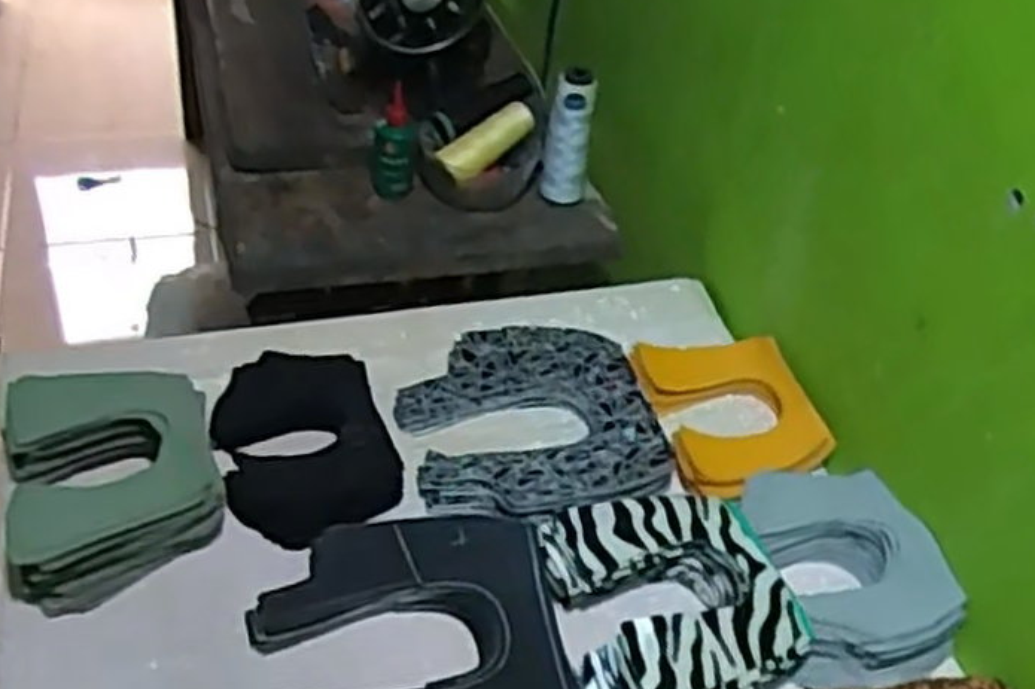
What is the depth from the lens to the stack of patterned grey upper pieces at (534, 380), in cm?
85.8
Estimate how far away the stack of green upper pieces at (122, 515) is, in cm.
76.7
